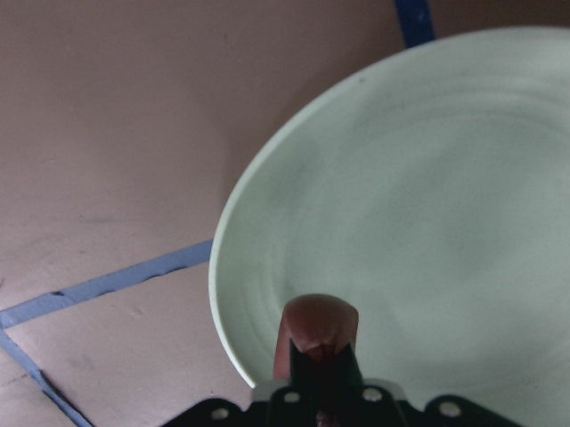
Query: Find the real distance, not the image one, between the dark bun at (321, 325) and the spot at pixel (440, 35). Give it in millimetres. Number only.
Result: 108
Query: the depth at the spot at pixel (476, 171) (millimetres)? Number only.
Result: 157
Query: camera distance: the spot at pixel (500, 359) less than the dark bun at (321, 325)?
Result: No.
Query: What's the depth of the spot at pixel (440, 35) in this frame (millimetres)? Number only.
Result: 137
